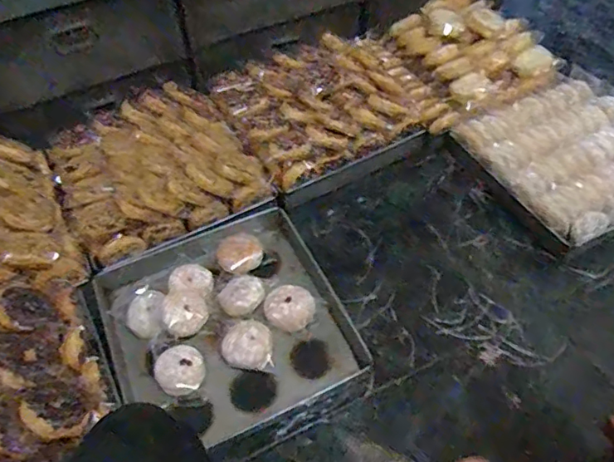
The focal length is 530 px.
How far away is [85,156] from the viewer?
1164 mm

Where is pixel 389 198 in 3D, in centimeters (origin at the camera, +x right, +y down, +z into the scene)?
(19.0, -7.6, 121.1)

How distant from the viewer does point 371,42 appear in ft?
4.90

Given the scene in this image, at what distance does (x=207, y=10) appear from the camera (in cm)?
127.2

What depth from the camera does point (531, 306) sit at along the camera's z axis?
3.400 feet

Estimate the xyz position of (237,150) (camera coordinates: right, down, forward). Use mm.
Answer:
(-147, -170, 1113)

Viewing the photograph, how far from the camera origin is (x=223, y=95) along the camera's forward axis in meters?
1.28

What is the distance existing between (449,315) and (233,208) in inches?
19.48

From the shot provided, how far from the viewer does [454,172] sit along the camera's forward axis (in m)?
1.27

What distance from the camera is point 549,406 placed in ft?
2.99

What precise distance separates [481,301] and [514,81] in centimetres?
59.4

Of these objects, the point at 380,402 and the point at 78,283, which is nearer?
the point at 380,402

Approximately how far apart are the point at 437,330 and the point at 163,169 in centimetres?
63.4

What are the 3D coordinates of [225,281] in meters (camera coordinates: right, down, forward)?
(-0.168, 0.103, 1.080)

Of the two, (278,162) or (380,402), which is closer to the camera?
(380,402)

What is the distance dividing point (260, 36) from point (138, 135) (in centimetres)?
47.3

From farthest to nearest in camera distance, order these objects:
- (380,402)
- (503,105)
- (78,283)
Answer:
(503,105) → (78,283) → (380,402)

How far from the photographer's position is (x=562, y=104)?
1290 mm

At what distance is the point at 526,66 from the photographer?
130.1cm

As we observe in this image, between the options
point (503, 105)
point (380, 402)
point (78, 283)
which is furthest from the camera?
point (503, 105)

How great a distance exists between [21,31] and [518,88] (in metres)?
1.14

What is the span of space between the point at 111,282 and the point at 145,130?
0.34 metres
